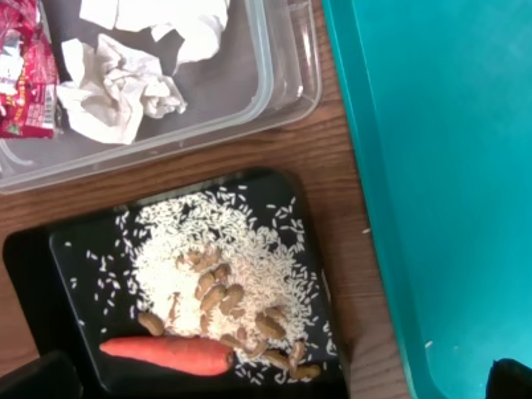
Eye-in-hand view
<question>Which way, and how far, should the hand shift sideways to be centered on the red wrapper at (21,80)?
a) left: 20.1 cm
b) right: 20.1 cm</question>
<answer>a</answer>
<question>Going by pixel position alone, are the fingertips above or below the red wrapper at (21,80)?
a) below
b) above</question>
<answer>a</answer>
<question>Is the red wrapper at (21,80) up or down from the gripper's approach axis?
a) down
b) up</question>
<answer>b</answer>
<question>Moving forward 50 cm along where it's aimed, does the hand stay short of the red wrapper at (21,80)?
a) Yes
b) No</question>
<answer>b</answer>
